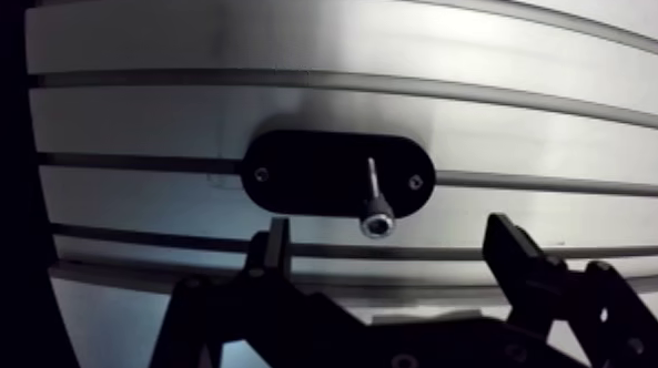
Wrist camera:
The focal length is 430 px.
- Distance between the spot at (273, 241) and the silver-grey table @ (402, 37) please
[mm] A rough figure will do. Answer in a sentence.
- That's roughly 127 millimeters.
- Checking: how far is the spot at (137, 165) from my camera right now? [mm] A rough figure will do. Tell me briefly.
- Depth: 233 millimeters.
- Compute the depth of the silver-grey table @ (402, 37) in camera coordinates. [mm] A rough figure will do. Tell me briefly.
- About 208 millimeters.
